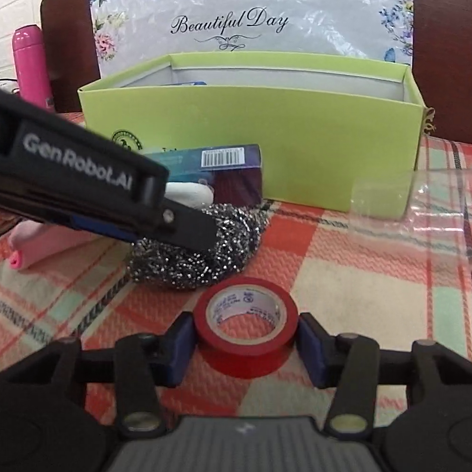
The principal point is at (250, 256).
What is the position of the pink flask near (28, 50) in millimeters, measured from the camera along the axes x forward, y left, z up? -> [478, 385, 332]
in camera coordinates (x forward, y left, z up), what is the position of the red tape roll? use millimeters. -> [125, -1, -45]
